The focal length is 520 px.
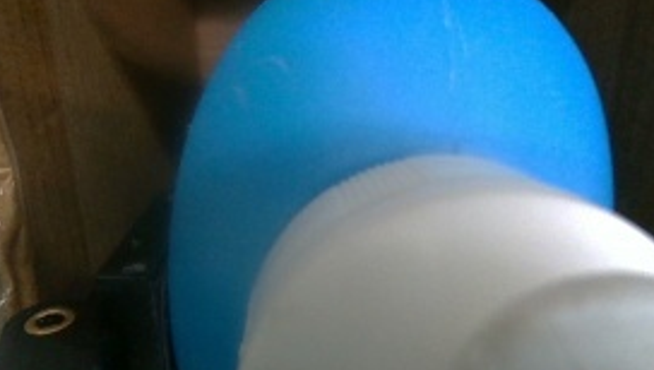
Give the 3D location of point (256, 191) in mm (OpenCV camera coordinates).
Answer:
(-10, 1, 70)

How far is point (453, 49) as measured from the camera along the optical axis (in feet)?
0.232

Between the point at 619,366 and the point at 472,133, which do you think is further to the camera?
the point at 472,133

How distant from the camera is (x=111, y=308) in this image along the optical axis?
0.072 m

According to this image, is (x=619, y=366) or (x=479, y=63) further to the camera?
(x=479, y=63)

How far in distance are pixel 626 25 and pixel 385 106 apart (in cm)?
4.2

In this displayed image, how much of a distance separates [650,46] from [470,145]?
3.2cm

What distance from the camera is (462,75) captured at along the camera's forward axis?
0.070m

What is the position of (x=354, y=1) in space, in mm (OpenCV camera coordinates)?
(4, -26, 73)

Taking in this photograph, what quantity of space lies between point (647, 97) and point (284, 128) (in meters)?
0.052

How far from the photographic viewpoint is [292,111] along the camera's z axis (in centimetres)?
7.1

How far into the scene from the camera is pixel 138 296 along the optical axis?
2.85 inches

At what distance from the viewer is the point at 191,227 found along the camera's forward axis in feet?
0.242

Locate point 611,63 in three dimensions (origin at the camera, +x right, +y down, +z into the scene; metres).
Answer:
(0.044, -0.019, 0.083)

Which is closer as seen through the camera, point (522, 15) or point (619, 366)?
point (619, 366)

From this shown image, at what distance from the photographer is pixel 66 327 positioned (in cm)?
6.6

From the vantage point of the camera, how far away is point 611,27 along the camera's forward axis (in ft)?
0.275

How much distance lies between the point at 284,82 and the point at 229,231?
0.022 meters

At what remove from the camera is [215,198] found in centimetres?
7.3

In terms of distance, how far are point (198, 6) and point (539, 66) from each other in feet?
0.542
